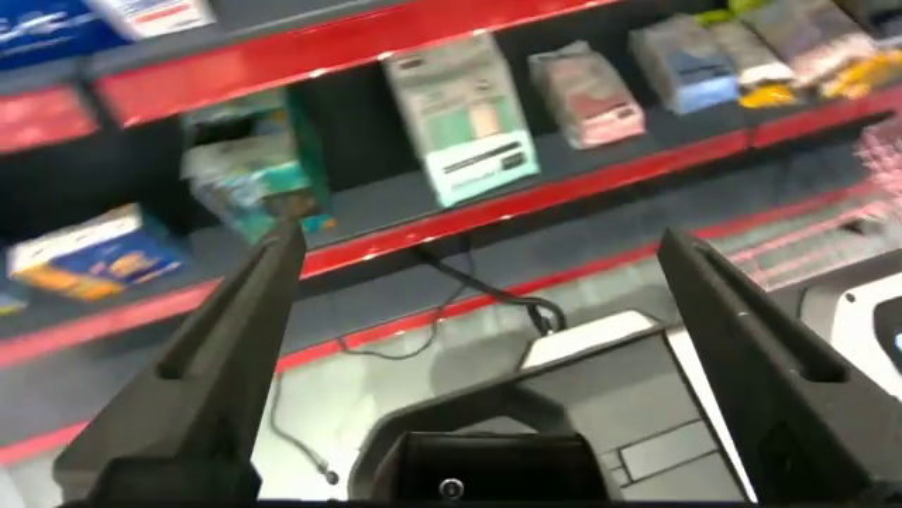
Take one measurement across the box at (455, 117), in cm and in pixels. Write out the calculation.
True span: about 17.8 cm
Edge pixels: (410, 135), (516, 95)
Span in the image = sqrt((516 - 410)^2 + (135 - 95)^2) = 113 px
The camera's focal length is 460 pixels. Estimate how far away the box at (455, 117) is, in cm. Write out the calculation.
Distance = focal length * true span / span in the image = 460 * 17.8 / 113 = 72.5 cm
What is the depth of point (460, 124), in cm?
71.4
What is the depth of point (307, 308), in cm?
108.7
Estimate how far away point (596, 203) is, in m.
1.178
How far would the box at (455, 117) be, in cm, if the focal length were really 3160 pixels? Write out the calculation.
Distance = focal length * true span / span in the image = 3160 * 17.8 / 113 = 497.8 cm
